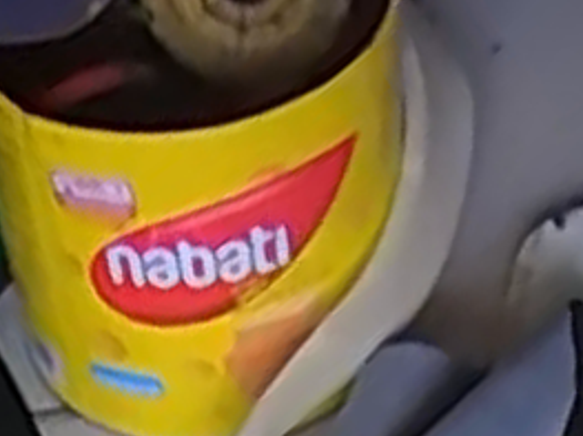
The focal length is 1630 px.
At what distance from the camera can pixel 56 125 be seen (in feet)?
1.63

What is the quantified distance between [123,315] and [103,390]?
4.7 cm

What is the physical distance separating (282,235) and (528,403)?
3.91 inches

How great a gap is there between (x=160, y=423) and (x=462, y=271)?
0.458 ft

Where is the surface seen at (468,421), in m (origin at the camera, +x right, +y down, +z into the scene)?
(0.058, 0.067, 0.531)

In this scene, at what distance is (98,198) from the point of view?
508 millimetres

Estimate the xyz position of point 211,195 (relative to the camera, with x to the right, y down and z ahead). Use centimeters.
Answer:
(-2.4, -0.7, 51.2)

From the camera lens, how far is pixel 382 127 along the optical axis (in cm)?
56.7

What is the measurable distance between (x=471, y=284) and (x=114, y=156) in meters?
0.20

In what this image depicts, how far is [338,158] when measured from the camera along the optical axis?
1.708ft

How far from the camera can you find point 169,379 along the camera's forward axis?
0.56 meters

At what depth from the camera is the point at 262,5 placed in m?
0.58

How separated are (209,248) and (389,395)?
0.294 ft

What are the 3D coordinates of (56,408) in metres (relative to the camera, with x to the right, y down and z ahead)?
(-0.085, 0.070, 0.612)

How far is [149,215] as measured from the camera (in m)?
0.51

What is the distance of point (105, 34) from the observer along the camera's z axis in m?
0.55

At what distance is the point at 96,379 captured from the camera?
22.92 inches
